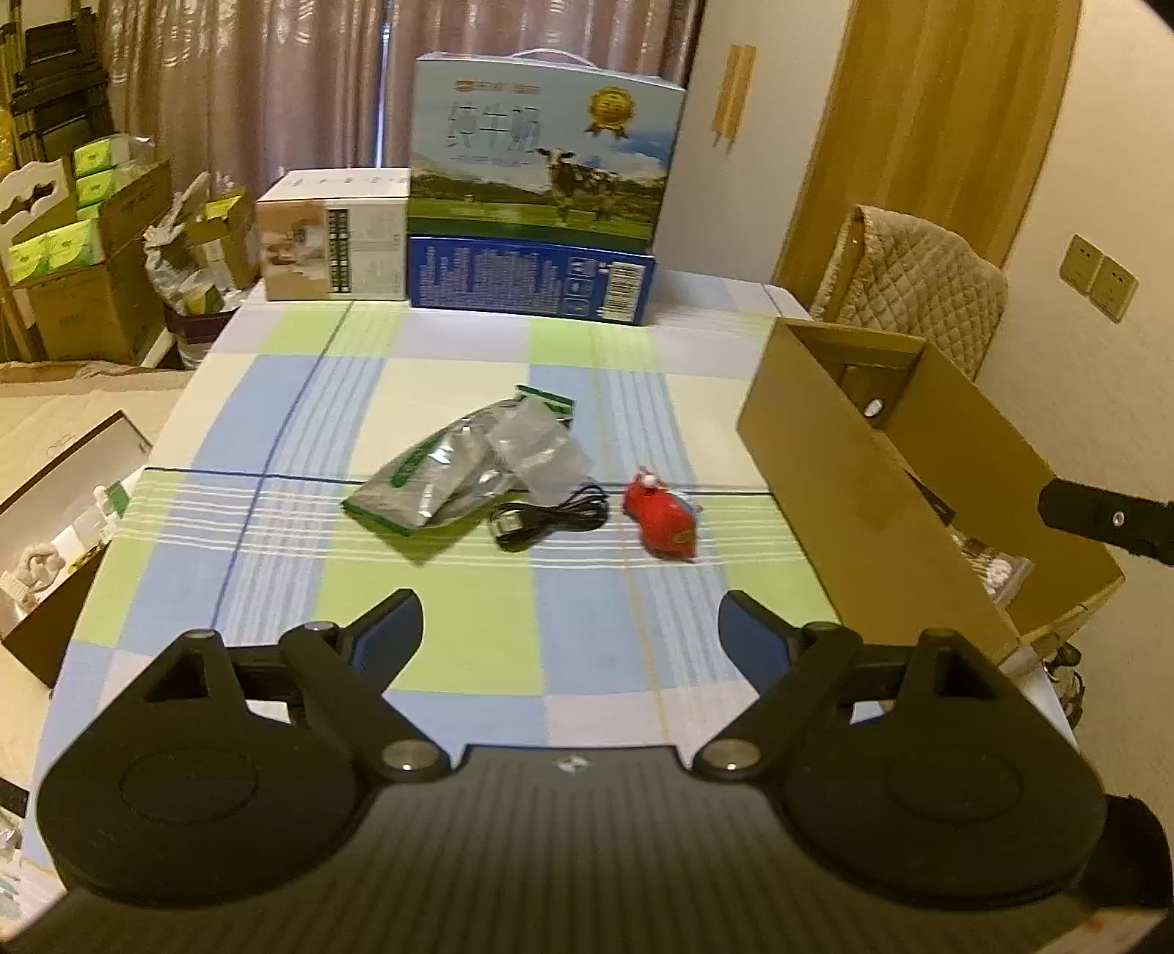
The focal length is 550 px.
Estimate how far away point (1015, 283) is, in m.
0.766
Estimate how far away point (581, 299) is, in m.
0.617
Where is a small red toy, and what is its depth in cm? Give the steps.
Pixel: (666, 521)
Edges: (624, 492), (695, 545)
Size in pixels = √((695 - 624)² + (545 - 492)²) = 89 px
Physical size ≈ 6.7 cm
Distance from the camera = focal length × physical size / size in pixels = 550 × 6.7 / 89 = 41.4 cm
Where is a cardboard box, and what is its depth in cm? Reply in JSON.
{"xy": [894, 574], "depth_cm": 31.6}
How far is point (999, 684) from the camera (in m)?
0.064
